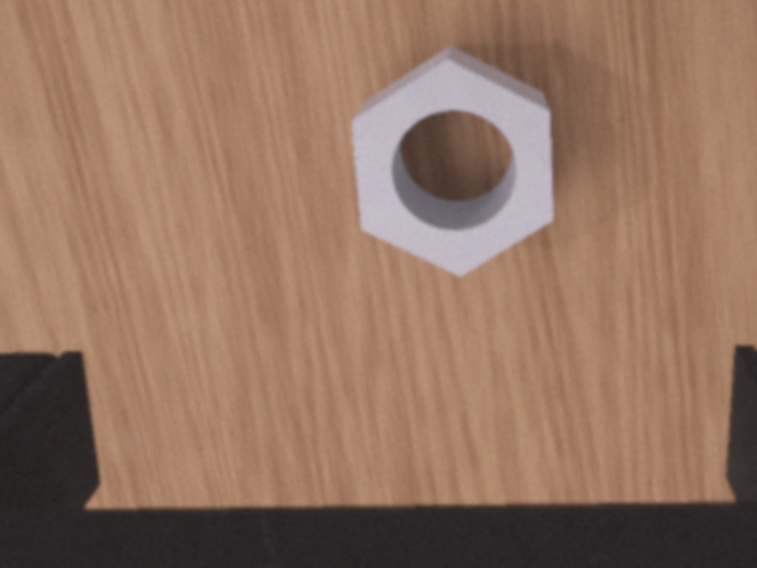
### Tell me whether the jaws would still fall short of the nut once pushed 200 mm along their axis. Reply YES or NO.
NO

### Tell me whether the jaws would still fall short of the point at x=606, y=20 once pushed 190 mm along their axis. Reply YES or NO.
NO

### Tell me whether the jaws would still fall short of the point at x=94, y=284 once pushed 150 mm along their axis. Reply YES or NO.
NO

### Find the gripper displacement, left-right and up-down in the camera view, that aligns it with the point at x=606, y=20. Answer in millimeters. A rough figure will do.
Right 34 mm, then up 34 mm

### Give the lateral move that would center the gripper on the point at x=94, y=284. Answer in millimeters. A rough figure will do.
Left 81 mm

